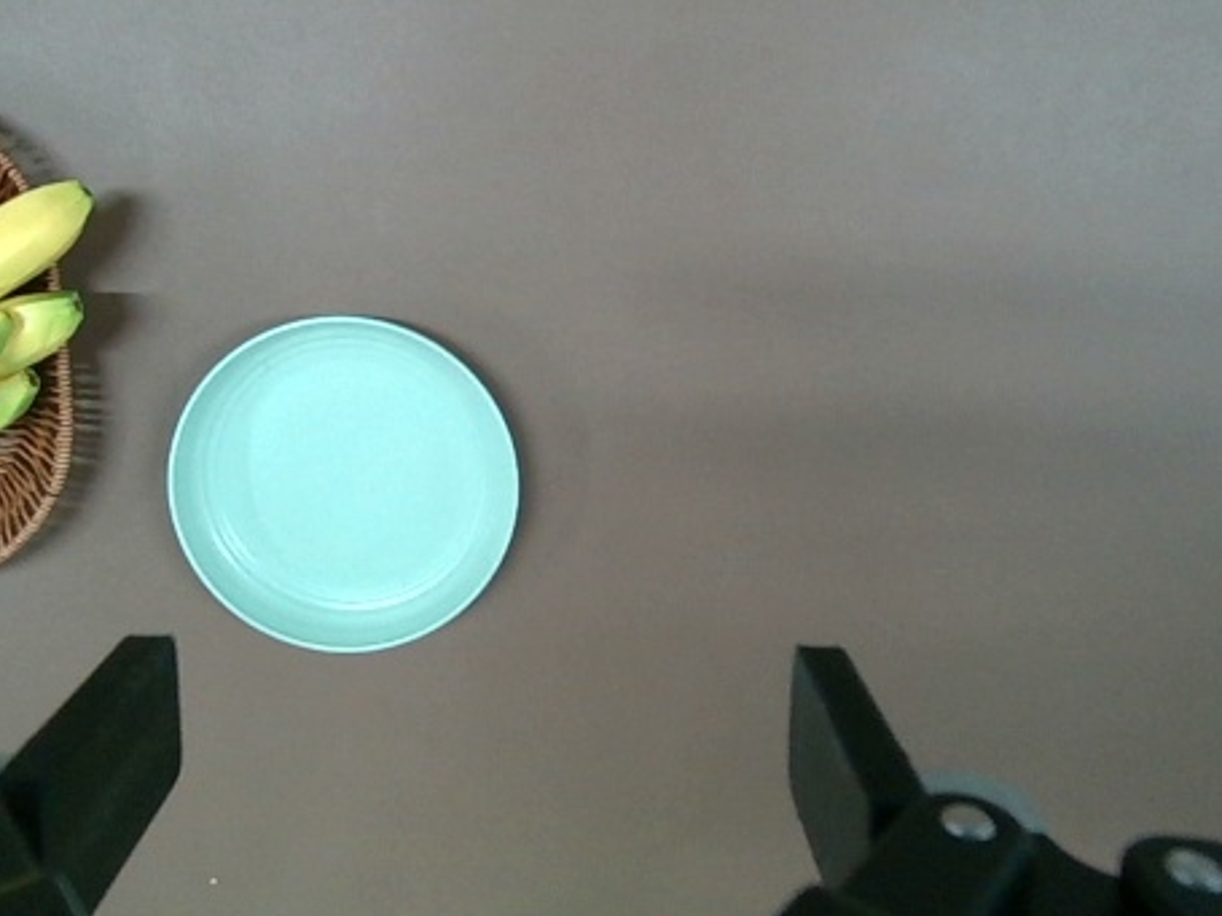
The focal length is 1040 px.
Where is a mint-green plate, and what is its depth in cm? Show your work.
Position in the image: (345, 479)
Edge pixels: (170, 484), (517, 484)
Apparent span = 517 - 170 = 347 px
Actual span ≈ 19.9 cm
Depth = focal length · actual span / apparent span = 1040 · 19.9 / 347 = 59.6 cm
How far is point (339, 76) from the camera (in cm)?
58.2
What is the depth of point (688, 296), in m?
0.607
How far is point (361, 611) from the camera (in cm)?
61.9
